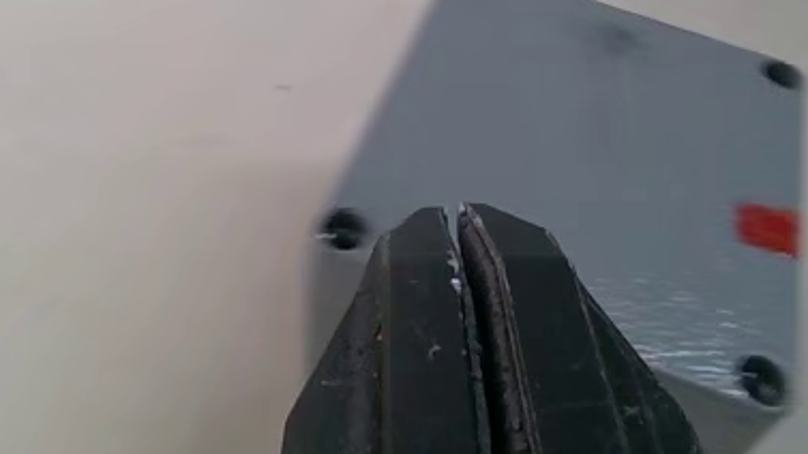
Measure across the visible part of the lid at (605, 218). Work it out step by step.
Physical span ≈ 7.1 cm
Edge pixels: (352, 153), (798, 269)
Span in the image = √((798 − 352)² + (269 − 153)²) = 461 px
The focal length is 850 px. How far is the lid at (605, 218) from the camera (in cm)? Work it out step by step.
Depth = focal length × physical span / span in the image = 850 × 7.1 / 461 = 13.1 cm
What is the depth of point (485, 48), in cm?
15.3
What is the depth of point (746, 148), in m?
0.145
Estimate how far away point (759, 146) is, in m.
0.145
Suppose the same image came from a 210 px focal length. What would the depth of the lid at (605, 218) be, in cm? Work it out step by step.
Depth = focal length × physical span / span in the image = 210 × 7.1 / 461 = 3.2 cm
